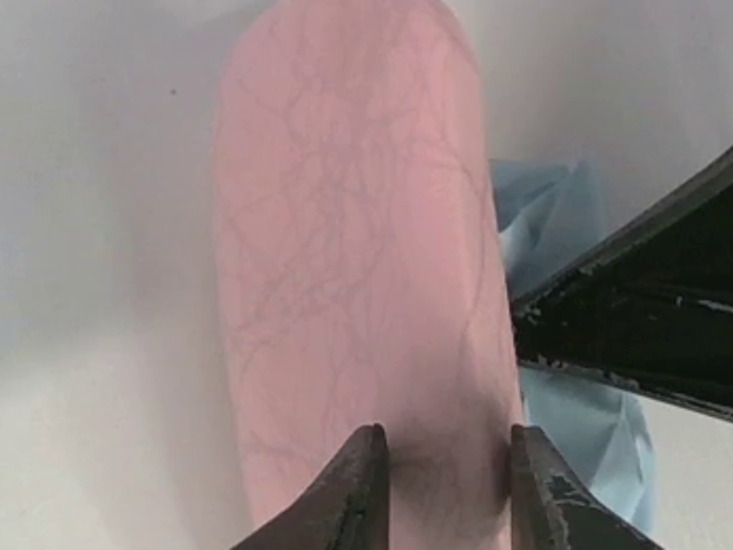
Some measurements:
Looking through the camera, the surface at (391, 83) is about 14.8cm away.
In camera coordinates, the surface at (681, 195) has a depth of 19.9cm.
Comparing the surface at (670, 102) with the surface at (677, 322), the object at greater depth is the surface at (670, 102).
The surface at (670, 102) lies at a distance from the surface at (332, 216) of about 14.6cm.
